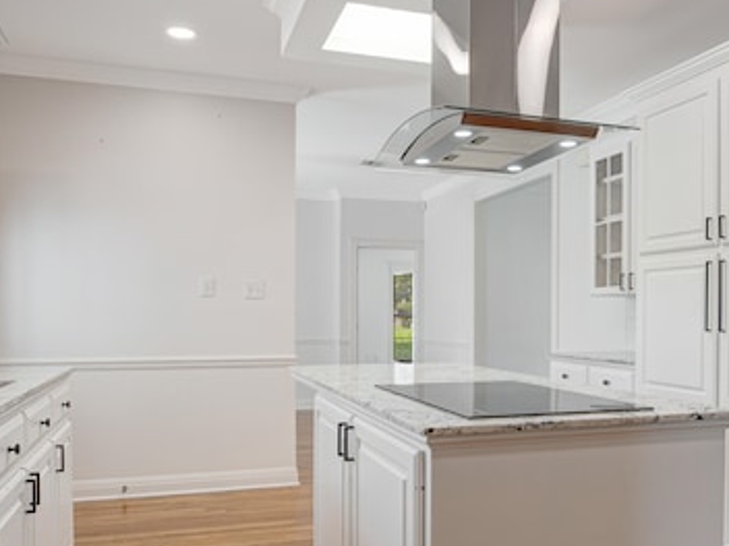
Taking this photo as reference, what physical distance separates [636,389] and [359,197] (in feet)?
16.0

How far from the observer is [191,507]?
378 centimetres

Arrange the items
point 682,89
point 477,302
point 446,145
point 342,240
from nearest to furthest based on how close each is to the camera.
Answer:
point 446,145
point 682,89
point 477,302
point 342,240

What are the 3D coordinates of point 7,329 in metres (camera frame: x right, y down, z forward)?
(-2.05, 0.34, 3.93)

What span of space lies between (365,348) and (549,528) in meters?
6.63

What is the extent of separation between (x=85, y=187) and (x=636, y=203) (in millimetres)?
3153

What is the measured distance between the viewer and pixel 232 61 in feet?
12.9

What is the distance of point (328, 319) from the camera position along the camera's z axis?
774 cm

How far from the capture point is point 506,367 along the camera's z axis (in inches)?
255

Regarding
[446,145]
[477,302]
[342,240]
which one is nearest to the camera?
[446,145]

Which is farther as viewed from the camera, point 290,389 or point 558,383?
point 290,389

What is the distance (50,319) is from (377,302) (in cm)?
462

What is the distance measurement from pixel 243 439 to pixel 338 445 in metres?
2.30

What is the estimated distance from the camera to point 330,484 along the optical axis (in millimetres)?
2214

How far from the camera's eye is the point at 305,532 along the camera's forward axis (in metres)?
3.33

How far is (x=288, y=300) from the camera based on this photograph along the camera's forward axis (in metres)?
4.32

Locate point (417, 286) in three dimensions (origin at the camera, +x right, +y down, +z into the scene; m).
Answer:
(0.64, 0.17, 7.81)

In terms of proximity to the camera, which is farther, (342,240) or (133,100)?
(342,240)

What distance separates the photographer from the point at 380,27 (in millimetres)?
3340

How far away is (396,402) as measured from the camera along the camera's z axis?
1.75 metres

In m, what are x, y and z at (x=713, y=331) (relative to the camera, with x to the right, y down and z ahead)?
(1.55, 0.26, 2.82)

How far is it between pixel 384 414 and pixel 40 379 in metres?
1.47

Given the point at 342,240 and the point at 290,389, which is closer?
the point at 290,389
